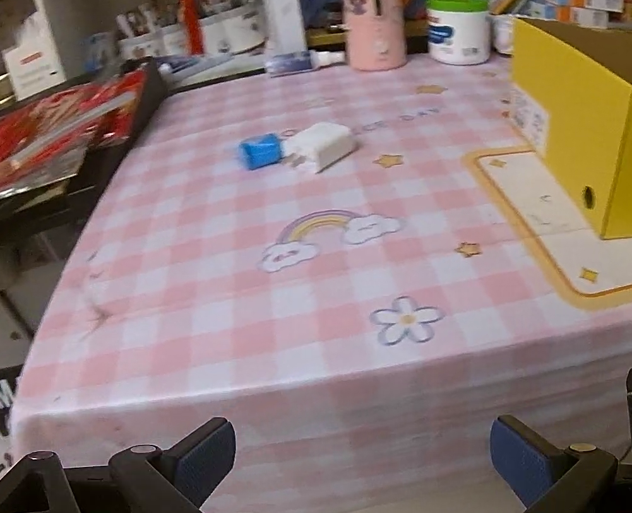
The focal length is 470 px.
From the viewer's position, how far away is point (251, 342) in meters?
0.278

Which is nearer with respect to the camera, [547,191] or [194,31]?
[547,191]

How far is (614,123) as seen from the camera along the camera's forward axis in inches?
10.12

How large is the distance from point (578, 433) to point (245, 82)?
0.646 m

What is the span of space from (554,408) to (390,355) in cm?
13.2

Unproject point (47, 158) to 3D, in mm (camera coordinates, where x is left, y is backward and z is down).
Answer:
(299, -456, -115)

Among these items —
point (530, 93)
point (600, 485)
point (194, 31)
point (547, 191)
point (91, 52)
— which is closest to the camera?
point (600, 485)

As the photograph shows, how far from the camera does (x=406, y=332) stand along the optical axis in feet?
0.870

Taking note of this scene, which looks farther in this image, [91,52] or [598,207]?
[91,52]

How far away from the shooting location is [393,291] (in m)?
0.292

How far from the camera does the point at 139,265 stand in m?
0.361

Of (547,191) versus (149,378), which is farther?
(547,191)

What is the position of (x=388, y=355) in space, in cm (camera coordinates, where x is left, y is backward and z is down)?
(-4.0, -25.4, 5.4)

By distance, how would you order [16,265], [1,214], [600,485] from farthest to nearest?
[16,265] → [1,214] → [600,485]

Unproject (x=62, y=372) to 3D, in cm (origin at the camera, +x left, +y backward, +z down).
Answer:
(17.6, -28.4, 7.4)

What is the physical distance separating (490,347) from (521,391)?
4.9cm

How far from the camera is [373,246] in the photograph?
329 millimetres

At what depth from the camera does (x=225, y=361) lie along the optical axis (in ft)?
0.883

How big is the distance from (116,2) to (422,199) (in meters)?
0.888

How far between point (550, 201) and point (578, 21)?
60.0 cm

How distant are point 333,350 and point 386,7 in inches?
20.68

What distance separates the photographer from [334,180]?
410mm

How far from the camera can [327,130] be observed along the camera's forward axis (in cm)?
43.6
